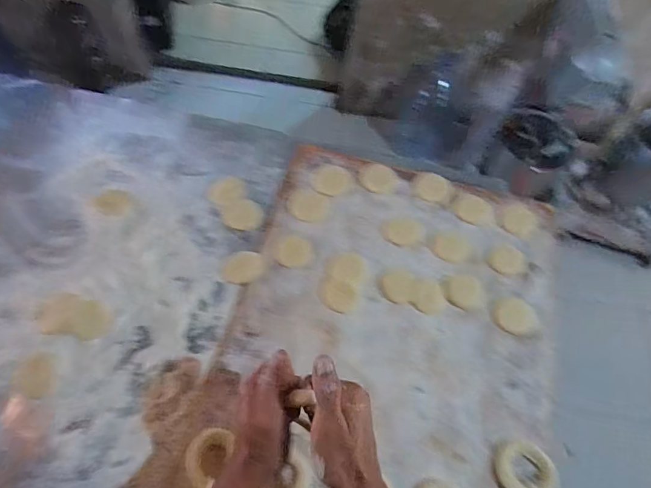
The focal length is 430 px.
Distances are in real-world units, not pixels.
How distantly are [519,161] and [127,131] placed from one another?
4.826 ft

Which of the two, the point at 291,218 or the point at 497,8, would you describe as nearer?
the point at 291,218

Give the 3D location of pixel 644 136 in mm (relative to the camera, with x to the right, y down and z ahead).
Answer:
(1129, -382, 1584)

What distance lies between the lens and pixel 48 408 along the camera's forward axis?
0.493 m

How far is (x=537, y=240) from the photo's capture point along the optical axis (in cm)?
67.4

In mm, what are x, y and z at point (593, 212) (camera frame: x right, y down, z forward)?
(1090, -130, 1810)

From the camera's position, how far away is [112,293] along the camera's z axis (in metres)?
0.564

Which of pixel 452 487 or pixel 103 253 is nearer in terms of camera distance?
pixel 452 487

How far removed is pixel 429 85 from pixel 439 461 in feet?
5.122

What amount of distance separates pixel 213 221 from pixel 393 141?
1.409 m

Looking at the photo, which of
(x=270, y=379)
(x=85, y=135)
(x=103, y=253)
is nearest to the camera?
(x=270, y=379)

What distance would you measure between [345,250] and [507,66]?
1337 millimetres

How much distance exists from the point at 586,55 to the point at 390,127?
0.729 m

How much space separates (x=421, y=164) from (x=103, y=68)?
53.76 inches

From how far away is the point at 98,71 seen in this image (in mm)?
1673

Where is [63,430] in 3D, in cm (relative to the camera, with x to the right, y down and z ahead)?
(-30.3, 21.5, 48.5)

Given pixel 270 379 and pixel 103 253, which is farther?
pixel 103 253

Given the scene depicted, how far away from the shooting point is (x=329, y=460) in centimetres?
34.7

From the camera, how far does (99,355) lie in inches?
20.80

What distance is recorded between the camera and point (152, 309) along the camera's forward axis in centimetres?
56.2

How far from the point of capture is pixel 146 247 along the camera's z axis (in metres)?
0.603

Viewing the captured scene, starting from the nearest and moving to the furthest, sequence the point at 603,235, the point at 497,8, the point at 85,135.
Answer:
the point at 85,135
the point at 497,8
the point at 603,235

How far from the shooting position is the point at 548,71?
151.3 cm
